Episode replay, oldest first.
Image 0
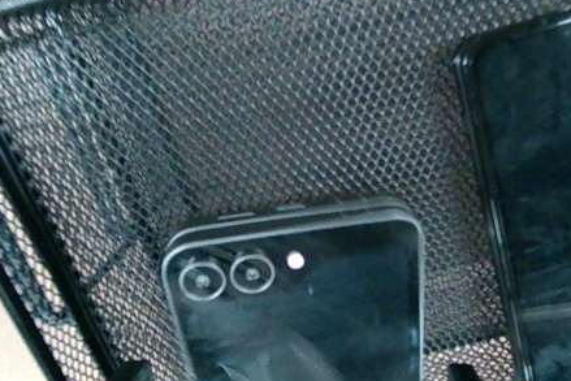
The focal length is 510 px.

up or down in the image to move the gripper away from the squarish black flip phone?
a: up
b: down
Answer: b: down
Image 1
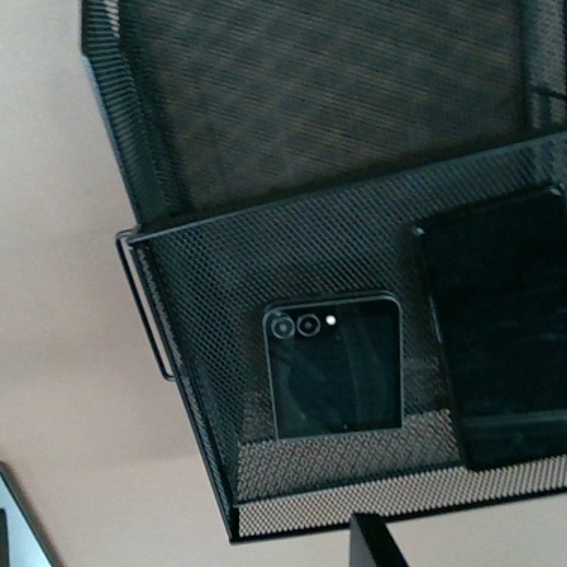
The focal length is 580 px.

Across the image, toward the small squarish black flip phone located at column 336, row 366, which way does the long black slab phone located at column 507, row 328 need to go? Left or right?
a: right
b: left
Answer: b: left
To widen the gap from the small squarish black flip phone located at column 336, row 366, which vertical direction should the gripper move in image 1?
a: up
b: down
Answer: b: down
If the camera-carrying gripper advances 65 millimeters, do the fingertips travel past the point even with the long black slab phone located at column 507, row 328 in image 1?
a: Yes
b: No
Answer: b: No
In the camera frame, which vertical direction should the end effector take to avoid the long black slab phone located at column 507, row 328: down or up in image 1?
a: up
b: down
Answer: b: down
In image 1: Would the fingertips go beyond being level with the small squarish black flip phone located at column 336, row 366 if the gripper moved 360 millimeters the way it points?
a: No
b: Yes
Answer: b: Yes
